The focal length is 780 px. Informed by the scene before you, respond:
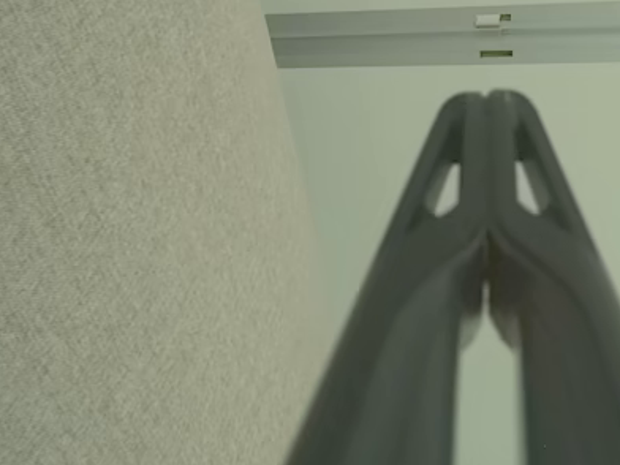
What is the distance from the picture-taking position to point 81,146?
0.267 meters

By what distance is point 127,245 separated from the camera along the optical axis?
0.297 metres

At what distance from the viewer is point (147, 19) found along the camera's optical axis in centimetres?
30.0

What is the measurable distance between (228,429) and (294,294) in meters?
0.112

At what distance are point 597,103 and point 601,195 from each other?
13.0 centimetres

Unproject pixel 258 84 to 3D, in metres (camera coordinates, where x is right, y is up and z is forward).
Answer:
(-0.026, 0.081, 0.422)

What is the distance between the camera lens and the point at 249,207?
407 millimetres

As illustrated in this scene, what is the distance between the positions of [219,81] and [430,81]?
0.458 metres

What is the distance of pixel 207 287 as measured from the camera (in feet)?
1.190

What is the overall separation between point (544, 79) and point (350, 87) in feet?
0.681

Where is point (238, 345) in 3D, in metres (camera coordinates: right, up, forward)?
(-0.031, -0.052, 0.397)

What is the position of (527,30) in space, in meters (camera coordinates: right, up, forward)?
(0.215, 0.196, 0.715)

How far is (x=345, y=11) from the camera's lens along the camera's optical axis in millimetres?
750

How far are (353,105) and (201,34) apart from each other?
19.56 inches

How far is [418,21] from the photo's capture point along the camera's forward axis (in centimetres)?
73.8

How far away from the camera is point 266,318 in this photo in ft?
1.424

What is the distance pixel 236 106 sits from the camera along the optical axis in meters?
0.387
